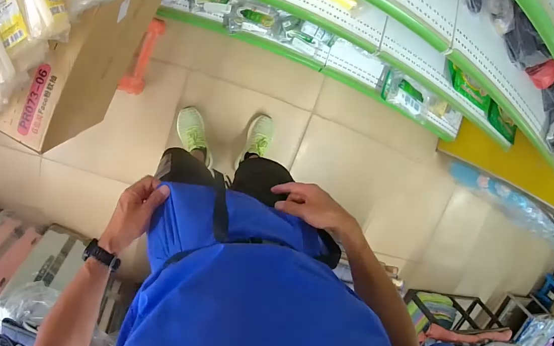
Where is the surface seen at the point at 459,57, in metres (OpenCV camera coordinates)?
(0.432, -0.257, 0.583)

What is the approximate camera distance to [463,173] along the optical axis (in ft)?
5.584

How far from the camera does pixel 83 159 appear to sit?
4.436ft

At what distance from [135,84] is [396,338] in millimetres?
1219

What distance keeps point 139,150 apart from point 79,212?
0.459 meters

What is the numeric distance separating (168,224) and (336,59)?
3.634 feet

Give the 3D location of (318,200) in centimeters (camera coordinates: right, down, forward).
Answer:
(7.2, 4.7, 53.0)

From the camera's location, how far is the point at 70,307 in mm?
325

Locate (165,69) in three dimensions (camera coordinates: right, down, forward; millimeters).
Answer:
(-483, -471, 1269)

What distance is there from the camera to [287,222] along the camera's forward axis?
0.509 meters

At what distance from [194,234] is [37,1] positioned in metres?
0.447

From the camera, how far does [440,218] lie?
207.4 centimetres

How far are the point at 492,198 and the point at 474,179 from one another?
0.163 m

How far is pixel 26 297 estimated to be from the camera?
2.622ft

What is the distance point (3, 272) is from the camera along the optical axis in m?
0.892

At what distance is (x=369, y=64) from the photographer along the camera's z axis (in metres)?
1.335

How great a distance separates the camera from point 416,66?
952 mm
